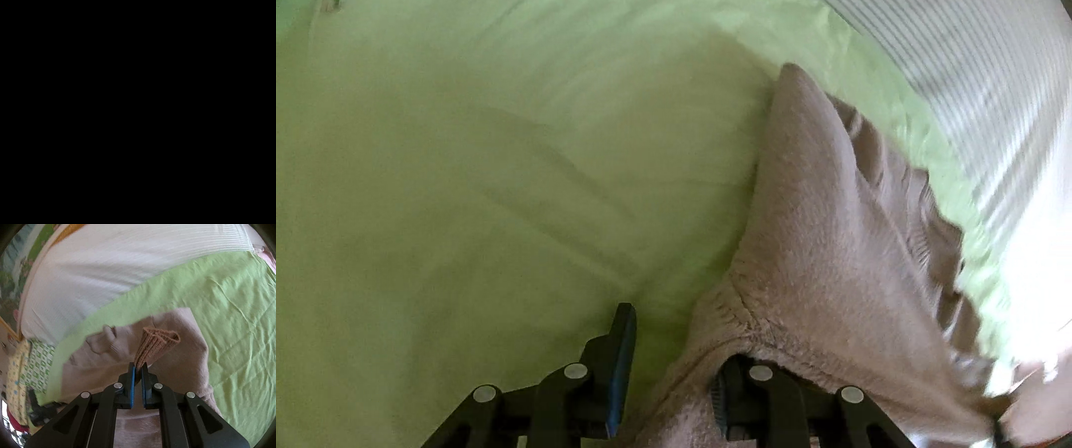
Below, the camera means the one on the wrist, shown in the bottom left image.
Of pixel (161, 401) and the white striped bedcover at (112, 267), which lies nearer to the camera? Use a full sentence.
From the camera's viewpoint, the closer of pixel (161, 401) and the white striped bedcover at (112, 267) is pixel (161, 401).
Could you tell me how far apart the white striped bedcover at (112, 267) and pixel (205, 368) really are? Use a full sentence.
As the crow flies, the white striped bedcover at (112, 267) to pixel (205, 368) is 14.1 inches.
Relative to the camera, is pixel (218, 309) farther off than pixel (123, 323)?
no
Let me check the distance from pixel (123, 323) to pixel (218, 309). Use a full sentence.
The real-world distance between pixel (123, 323) and pixel (218, 309) is approximately 10.7 inches.
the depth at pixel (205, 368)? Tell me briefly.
The distance from the camera to pixel (205, 368) is 5.0 inches.
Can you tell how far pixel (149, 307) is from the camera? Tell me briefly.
Pixel (149, 307) sits 12.4 inches from the camera.
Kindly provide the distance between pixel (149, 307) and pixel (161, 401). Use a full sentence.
Pixel (161, 401) lies at a distance from pixel (149, 307) of about 11.4 inches.
